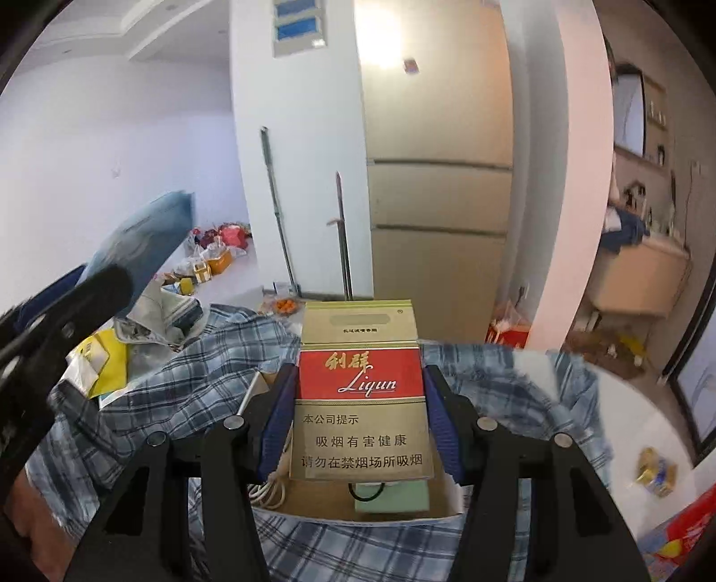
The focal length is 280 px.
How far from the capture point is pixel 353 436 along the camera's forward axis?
9.5 cm

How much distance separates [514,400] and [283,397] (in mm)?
327

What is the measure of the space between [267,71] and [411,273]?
142.7 cm

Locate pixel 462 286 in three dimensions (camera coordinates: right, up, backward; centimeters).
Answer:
(41.8, 4.9, -104.0)

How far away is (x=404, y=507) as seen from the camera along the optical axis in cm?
19.8

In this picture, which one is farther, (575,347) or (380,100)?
(575,347)

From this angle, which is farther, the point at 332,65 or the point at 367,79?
the point at 332,65

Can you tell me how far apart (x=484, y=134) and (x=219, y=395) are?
99.6 cm

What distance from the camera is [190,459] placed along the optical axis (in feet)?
0.199

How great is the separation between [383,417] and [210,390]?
33.3cm

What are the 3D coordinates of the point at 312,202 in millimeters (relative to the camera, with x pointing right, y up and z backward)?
(-264, 573, -1546)

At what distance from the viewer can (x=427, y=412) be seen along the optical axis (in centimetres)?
10.1

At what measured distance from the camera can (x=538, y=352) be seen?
391mm

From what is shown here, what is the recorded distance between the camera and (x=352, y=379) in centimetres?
11.2

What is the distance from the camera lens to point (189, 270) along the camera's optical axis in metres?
2.309

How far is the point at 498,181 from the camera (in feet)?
2.605
